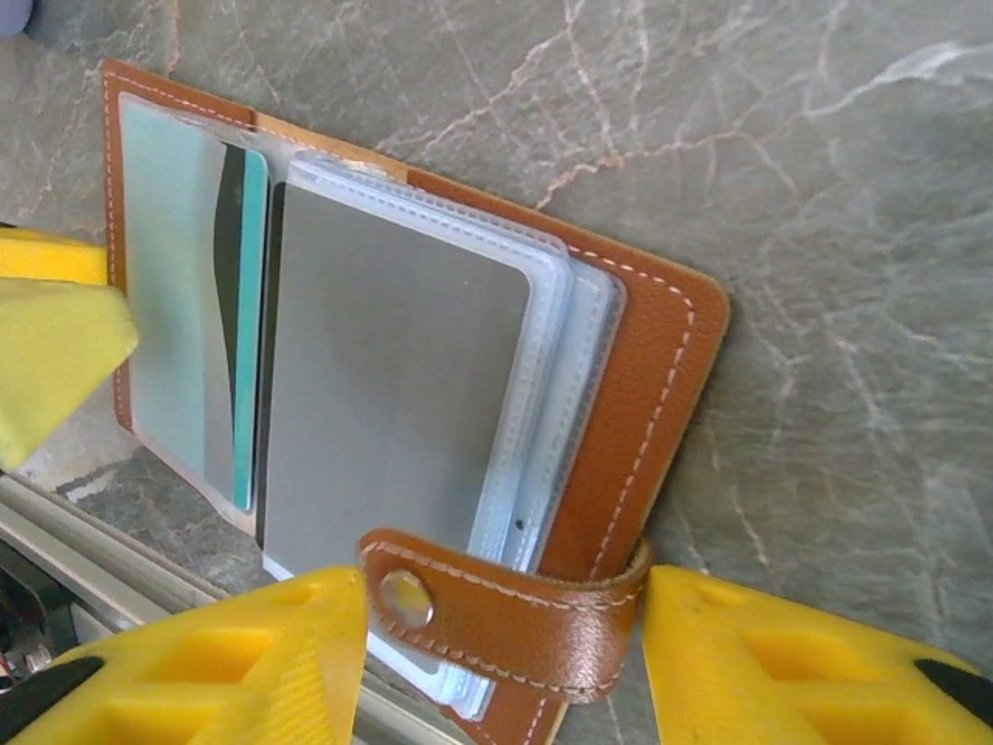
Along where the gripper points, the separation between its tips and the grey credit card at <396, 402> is 24 millimetres.
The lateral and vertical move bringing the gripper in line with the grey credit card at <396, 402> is 19 millimetres left and 21 millimetres up.
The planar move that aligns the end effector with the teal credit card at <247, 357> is 55 millimetres left and 18 millimetres up.
